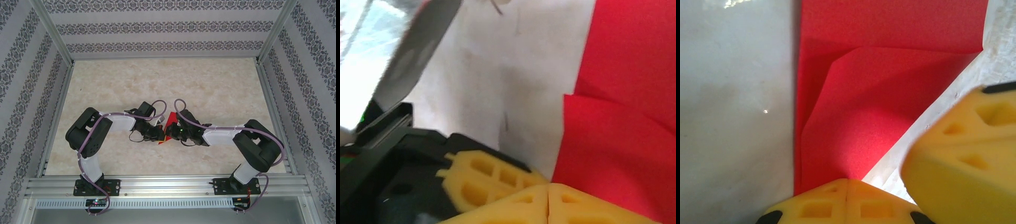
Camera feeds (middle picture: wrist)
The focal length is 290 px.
side shift to align with the silvery block at (x=368, y=46) (cm; use signs: + is right): -4
the silvery block at (x=368, y=46) distance from viewpoint (cm): 6
